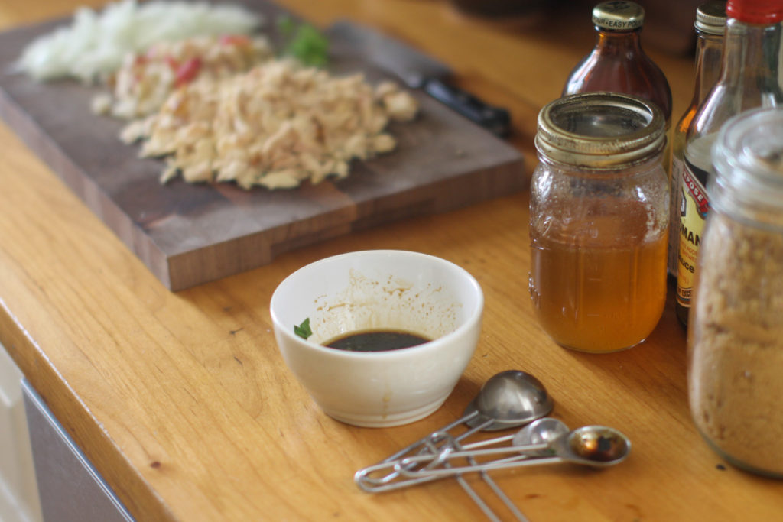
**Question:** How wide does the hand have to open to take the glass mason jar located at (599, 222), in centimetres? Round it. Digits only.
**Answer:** 7

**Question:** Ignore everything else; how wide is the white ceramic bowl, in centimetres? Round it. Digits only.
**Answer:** 11

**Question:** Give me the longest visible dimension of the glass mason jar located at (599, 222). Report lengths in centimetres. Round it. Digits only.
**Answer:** 14

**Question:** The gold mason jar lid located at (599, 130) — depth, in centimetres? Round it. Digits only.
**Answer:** 69

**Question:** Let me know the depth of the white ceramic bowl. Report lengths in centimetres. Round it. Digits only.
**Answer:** 75

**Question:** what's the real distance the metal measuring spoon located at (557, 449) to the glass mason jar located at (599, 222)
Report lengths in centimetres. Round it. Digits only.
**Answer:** 12

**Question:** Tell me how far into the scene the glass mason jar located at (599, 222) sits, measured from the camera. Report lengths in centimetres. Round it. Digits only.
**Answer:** 69

